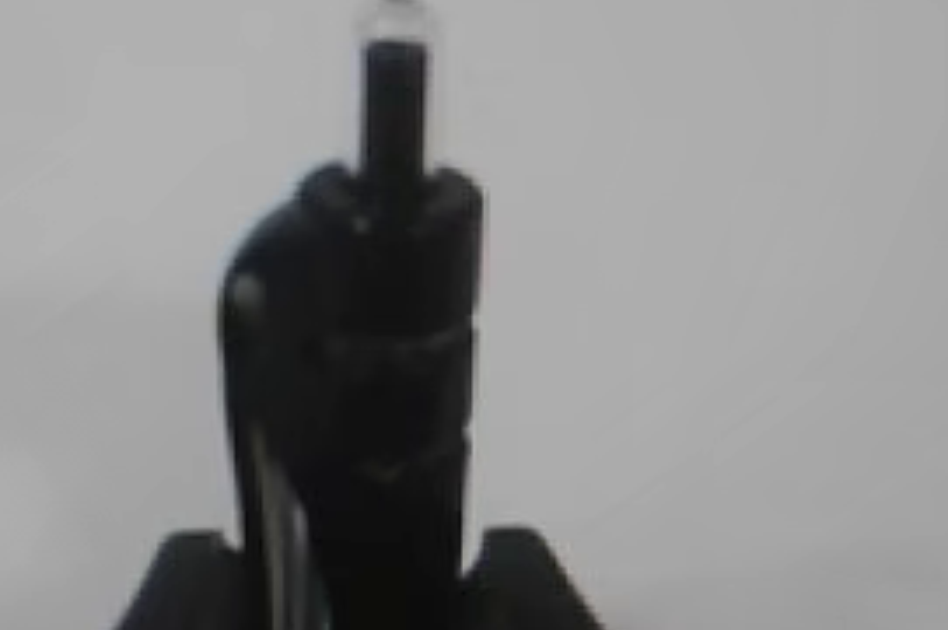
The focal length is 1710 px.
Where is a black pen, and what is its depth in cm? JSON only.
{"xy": [372, 320], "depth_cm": 10.5}
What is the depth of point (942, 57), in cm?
45.4
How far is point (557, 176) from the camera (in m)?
0.432
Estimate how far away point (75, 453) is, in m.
0.383
